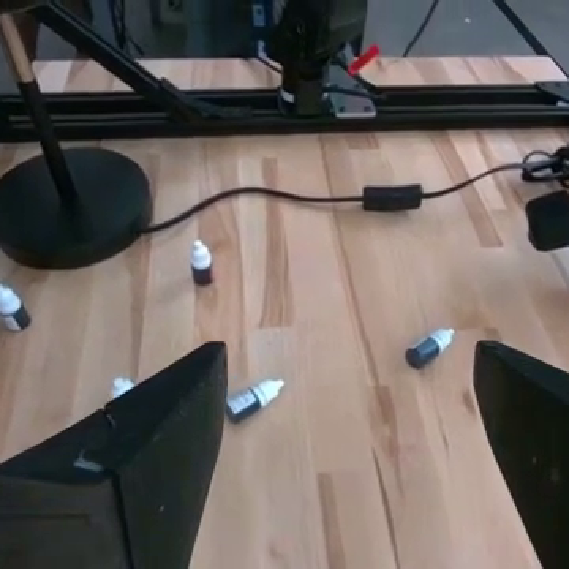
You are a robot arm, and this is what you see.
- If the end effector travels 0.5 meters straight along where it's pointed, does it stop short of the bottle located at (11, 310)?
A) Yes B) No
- B) No
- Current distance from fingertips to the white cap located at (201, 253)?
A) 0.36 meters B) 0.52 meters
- A) 0.36 meters
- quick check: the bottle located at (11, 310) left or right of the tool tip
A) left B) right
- A) left
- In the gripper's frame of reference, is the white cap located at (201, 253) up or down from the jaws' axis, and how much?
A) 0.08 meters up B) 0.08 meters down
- B) 0.08 meters down
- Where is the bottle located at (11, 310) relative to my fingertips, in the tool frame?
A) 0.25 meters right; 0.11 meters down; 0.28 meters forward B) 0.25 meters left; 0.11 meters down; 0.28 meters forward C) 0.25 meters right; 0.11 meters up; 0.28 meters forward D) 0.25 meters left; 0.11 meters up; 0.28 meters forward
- B) 0.25 meters left; 0.11 meters down; 0.28 meters forward
